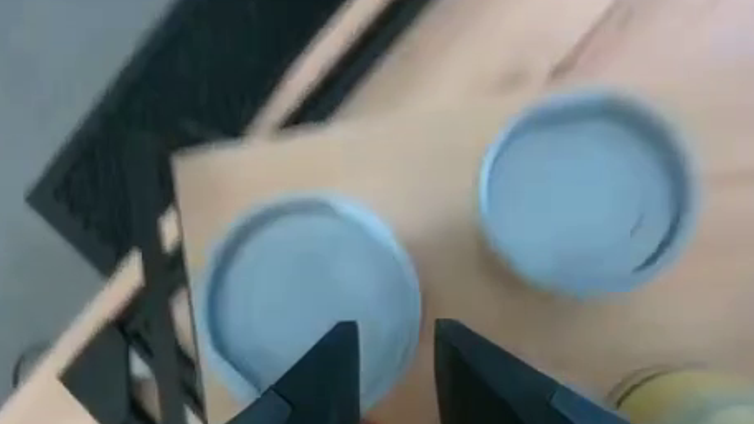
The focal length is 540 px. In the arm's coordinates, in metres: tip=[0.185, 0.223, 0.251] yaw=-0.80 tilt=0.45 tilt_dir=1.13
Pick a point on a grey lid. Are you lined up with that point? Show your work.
Grey lid: at (588, 179)
Where the gripper would land: (417, 315)
Error right in the image ~ 0.055 m
Error up in the image ~ 0.045 m
Image right, in the arm's axes = (cos(yaw), sin(yaw)) = (cos(-0.80), sin(-0.80)) = (0.697, -0.717)
Image up, in the arm's axes = (-sin(yaw), cos(yaw)) = (0.717, 0.697)
Move = error right * image right + error up * image up = 0.055 * (0.697, -0.717) + 0.045 * (0.717, 0.697) = (0.071, -0.008) m
New position = tip + move = (0.185, 0.223) + (0.071, -0.008) = (0.256, 0.215) m
Length of the move = sqrt(0.071**2 + (-0.008)**2) = 0.071 m
Lined up (within 0.02 m)? 0.071 >= 0.02, so no
